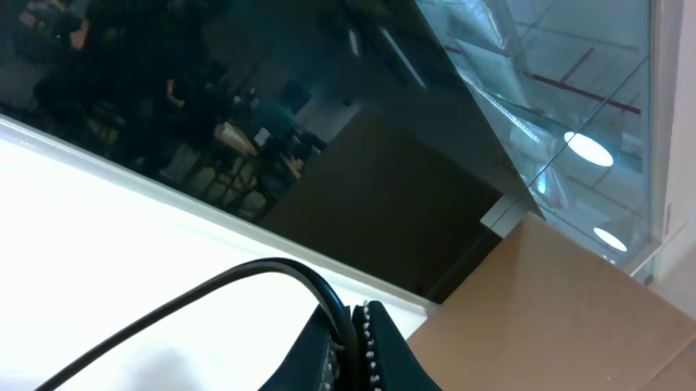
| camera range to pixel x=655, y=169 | 140.5 cm |
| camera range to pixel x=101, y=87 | 39.8 cm |
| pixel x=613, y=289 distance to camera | 78.6 cm |
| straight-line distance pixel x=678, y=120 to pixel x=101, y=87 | 156.7 cm |
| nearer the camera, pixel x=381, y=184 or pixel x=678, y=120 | Pixel x=381, y=184 |
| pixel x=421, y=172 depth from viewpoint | 74.4 cm |
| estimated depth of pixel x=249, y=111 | 49.5 cm |
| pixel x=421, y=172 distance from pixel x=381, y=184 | 10.1 cm |
